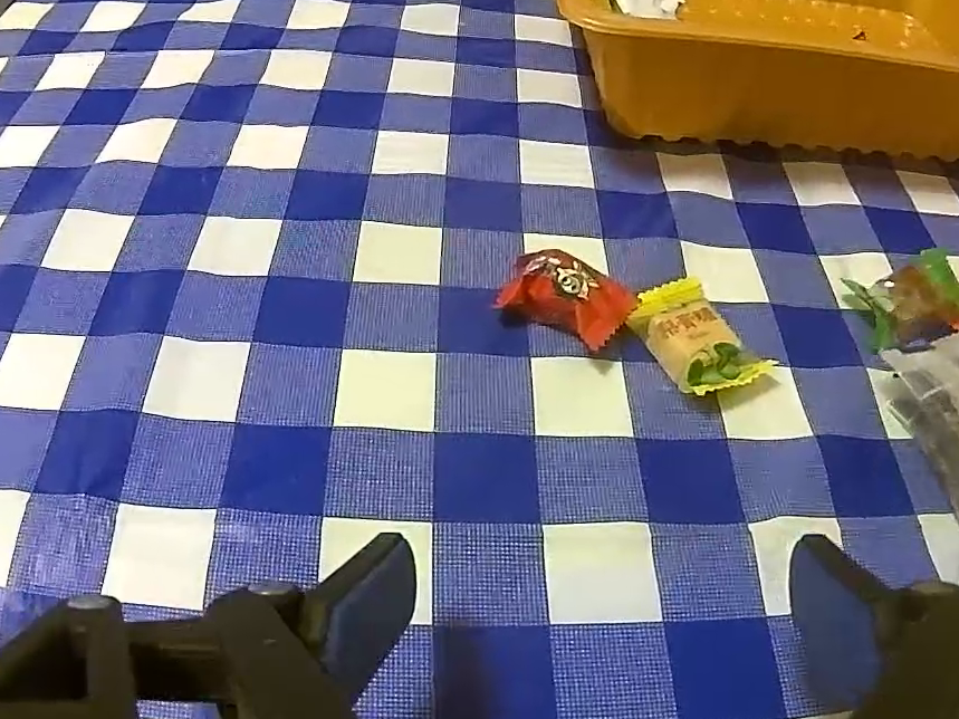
(1) From the camera's view, to catch the green snack at <913, 299> before it topples sideways into the yellow candy at <698, 338>, put the support on its right or left side?
Solution: Left.
(2) Right or left: which direction should I push the green snack at <913, 299> to widen its gap from the photo's centre line?
Solution: Right.
(3) Which side of the yellow candy at <698, 338> do I nudge, left or right, so it ends up closer to the middle of the image?
Solution: Right.
